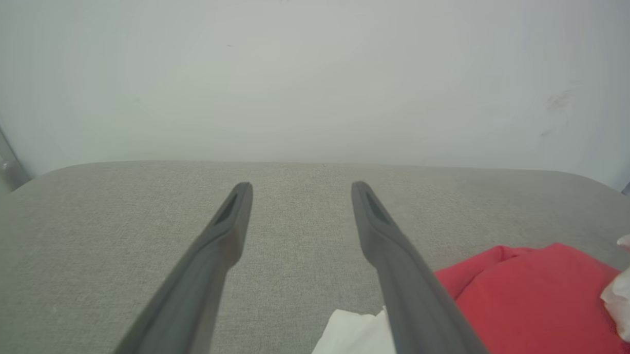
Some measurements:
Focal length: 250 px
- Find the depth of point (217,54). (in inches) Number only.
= 19.6
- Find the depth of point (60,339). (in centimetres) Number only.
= 17.8
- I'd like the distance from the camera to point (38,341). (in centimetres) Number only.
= 17.4
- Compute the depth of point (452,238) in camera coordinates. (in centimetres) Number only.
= 30.5
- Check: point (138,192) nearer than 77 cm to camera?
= yes
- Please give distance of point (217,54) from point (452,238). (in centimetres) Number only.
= 52.5
